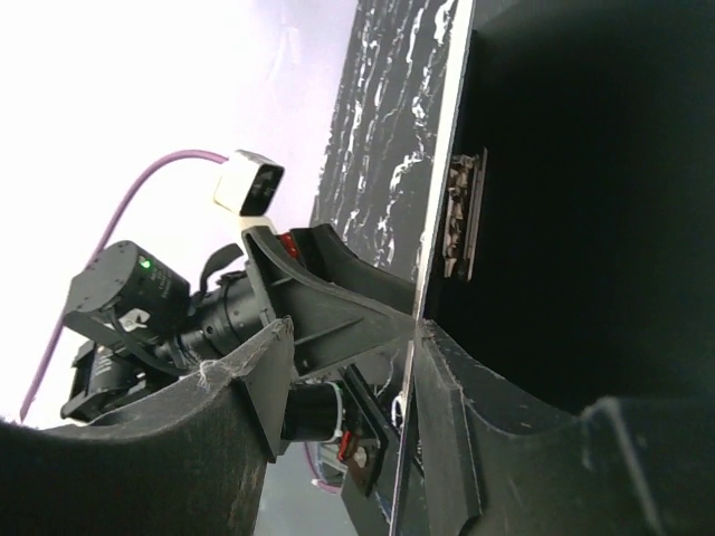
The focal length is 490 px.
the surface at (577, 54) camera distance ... 11 in
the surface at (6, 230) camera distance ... 26 in
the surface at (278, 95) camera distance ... 28 in
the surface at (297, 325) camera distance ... 12 in
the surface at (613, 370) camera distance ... 9 in
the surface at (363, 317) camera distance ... 12 in
